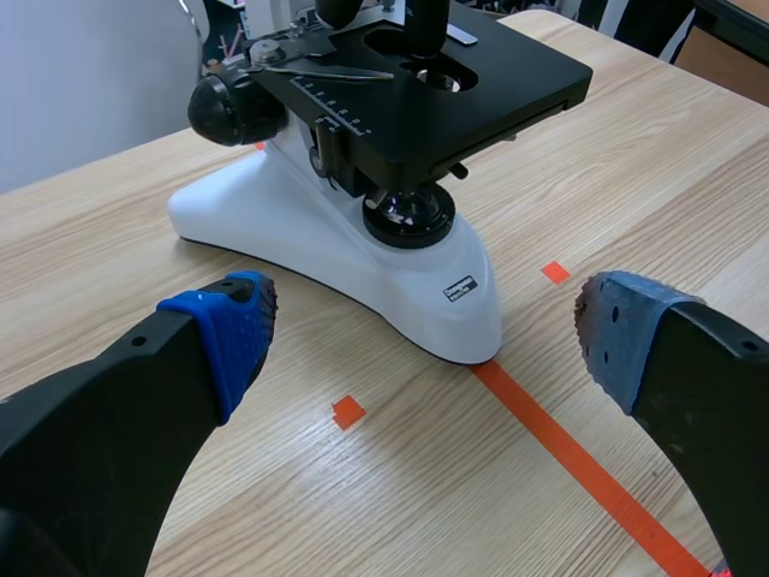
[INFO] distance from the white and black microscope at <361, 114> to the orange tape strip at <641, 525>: 28.7 centimeters
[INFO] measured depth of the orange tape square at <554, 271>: 40.7 centimeters
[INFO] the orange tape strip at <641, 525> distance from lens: 28.5 centimeters
